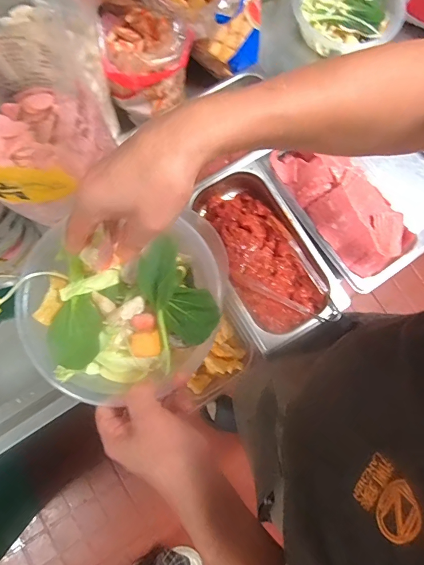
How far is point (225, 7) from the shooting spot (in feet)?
1.992

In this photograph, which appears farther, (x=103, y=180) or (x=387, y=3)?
(x=387, y=3)

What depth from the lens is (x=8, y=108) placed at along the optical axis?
1.718 ft

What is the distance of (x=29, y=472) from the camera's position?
124.9cm

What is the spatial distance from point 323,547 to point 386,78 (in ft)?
1.145

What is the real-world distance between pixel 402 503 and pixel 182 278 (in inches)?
11.94

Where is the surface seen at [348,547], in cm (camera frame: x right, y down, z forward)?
(9.0, 17.5, 24.8)

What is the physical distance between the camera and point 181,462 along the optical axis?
1.092 ft

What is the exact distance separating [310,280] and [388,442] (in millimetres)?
423

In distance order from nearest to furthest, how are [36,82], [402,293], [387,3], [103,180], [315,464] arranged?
[103,180]
[315,464]
[36,82]
[387,3]
[402,293]

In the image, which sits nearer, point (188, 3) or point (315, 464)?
point (315, 464)

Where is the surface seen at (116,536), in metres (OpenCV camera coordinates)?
(-0.347, 0.924, 1.366)

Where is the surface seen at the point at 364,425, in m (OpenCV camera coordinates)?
(0.118, 0.110, 0.288)

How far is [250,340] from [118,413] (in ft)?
0.993

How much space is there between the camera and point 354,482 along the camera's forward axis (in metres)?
0.272

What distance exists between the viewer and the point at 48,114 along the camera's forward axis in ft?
1.622

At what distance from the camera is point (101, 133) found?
0.495 meters

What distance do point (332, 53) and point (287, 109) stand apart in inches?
24.92

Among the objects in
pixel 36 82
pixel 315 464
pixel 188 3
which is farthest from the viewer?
pixel 188 3

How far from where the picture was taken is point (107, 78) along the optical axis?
0.608 meters

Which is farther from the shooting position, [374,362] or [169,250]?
[169,250]

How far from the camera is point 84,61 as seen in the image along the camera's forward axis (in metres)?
0.532

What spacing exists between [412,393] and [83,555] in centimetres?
153.5
